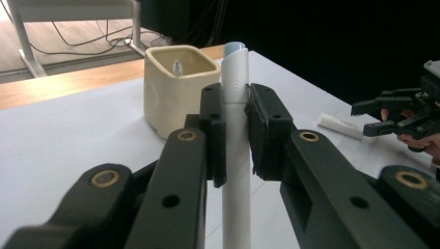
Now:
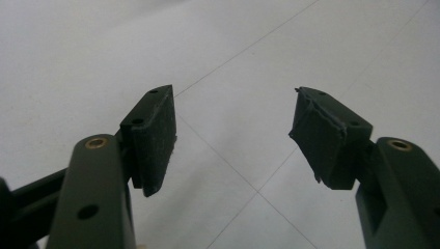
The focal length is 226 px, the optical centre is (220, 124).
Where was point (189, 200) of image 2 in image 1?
out of view
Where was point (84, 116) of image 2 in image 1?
out of view
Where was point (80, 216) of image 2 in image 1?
on the gripper
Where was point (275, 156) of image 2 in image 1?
out of view
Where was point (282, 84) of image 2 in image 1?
out of view
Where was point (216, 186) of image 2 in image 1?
out of view
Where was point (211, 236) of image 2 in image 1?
out of view
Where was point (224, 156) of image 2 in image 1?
out of view
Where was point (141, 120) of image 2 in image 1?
on the gripper
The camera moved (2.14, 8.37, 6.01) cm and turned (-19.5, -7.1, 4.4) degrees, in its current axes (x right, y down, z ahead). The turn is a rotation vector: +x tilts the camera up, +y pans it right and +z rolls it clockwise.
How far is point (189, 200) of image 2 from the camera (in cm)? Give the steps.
In image 1: out of view, so can't triangulate
Estimated depth ≈ 13.6 cm
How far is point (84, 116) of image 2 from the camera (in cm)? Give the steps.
In image 1: out of view, so can't triangulate
Estimated depth ≈ 15.9 cm
